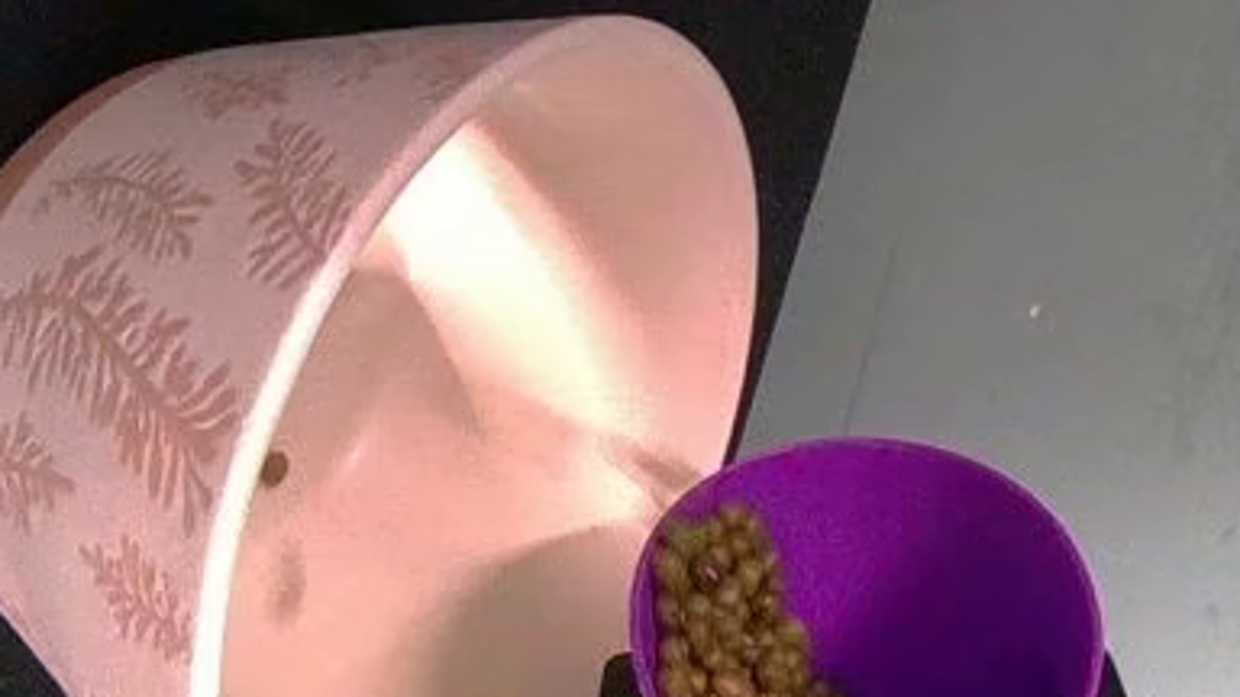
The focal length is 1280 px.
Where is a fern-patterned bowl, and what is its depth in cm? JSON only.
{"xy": [473, 382], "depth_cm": 25.3}
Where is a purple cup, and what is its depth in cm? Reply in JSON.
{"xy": [941, 585], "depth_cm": 16.3}
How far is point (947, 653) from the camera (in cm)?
16.5
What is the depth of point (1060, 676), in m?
0.152
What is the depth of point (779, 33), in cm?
40.8
